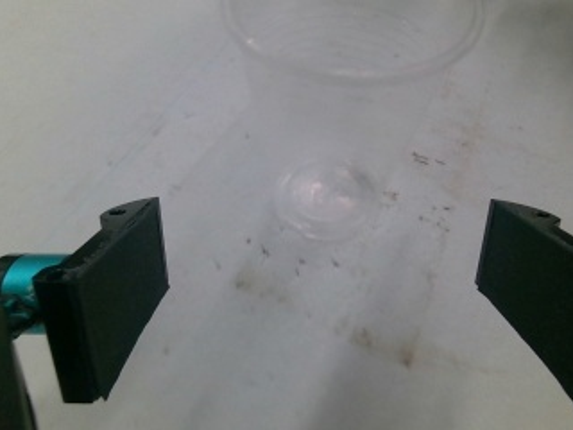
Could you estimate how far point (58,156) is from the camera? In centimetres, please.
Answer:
approx. 19.7 centimetres
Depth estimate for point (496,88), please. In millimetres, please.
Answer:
approx. 225 millimetres
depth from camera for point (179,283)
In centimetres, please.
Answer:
approx. 15.9 centimetres
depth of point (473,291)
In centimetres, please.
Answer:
approx. 15.7 centimetres
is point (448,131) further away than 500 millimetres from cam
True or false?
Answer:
false
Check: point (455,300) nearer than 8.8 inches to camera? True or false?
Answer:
true
